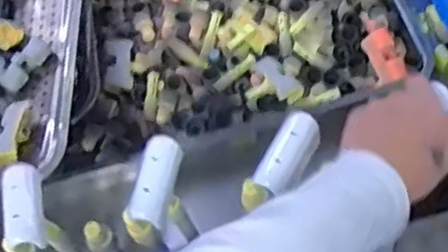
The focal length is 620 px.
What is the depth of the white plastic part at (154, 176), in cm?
55.3
